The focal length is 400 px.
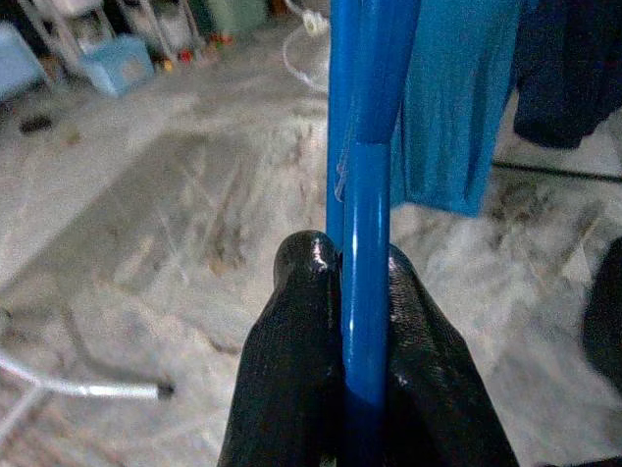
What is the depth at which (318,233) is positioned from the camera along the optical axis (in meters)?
0.090

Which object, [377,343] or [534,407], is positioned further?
[534,407]

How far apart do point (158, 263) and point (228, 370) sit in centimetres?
40.4

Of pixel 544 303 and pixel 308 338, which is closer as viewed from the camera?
pixel 308 338

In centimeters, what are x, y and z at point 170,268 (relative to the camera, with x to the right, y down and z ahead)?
(-38.5, 9.5, 109.6)

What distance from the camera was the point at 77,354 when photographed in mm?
956

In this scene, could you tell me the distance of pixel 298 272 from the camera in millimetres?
75

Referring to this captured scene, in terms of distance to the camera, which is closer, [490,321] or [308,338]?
[308,338]

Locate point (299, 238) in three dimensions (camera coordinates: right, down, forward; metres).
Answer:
(-0.003, 0.001, 0.090)

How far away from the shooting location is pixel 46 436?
84.9 cm

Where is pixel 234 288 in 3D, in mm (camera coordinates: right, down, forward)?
(-193, 140, 1016)

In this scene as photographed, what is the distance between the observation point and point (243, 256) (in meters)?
1.082

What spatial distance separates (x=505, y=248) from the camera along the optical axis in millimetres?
1010

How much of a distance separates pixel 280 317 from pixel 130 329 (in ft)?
3.407

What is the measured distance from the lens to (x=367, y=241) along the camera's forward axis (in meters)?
0.062

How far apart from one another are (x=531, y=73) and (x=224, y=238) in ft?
2.765

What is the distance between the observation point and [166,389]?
84.7cm

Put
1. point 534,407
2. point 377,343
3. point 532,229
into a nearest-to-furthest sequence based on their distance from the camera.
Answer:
point 377,343 < point 534,407 < point 532,229

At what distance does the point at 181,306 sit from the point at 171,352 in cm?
12.2

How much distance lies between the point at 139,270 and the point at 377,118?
115.7cm

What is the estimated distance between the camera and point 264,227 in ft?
3.757

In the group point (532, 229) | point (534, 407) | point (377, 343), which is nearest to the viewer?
point (377, 343)

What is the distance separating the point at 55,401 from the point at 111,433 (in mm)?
175
